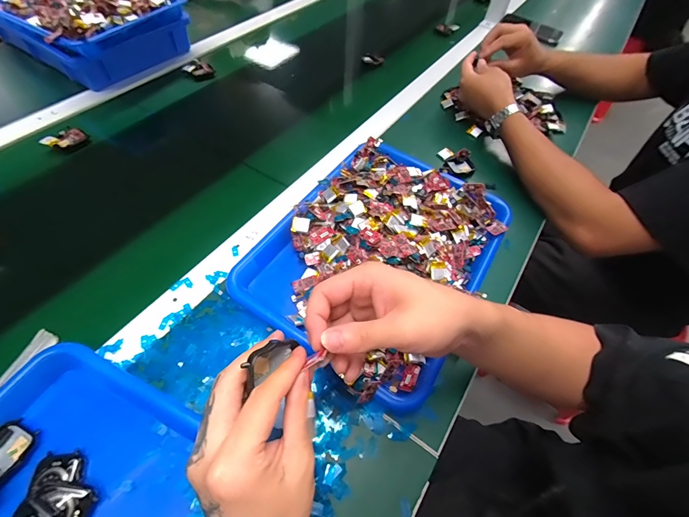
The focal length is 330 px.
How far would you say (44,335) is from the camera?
0.341 metres

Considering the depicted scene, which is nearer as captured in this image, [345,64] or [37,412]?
[37,412]

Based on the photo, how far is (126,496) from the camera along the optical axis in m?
0.284

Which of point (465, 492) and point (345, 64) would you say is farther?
point (345, 64)

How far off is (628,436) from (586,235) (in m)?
0.264

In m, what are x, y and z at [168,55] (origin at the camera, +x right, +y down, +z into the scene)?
(-0.345, -0.397, 0.648)

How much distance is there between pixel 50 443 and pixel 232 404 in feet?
0.732

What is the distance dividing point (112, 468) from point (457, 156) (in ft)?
1.901

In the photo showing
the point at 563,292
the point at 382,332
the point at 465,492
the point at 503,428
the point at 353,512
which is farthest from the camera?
the point at 563,292

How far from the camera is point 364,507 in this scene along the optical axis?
291 mm

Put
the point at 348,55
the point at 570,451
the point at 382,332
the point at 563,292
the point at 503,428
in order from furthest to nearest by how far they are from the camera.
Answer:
the point at 348,55 > the point at 563,292 > the point at 503,428 > the point at 570,451 > the point at 382,332

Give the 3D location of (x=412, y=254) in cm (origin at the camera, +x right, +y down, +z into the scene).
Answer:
(7.3, -0.4, 35.7)

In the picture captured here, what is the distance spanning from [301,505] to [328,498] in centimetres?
11.6

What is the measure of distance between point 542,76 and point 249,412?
758mm

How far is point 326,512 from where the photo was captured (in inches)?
11.30

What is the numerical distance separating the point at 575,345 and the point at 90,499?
1.440ft

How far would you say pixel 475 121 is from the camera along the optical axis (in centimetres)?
59.9

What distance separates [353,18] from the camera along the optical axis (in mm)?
1050

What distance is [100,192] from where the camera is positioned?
2.603ft

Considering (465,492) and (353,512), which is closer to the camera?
(353,512)

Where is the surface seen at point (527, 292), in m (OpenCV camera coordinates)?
(0.396, 0.074, 0.715)

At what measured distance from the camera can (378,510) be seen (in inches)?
11.47

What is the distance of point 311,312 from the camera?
0.235 m
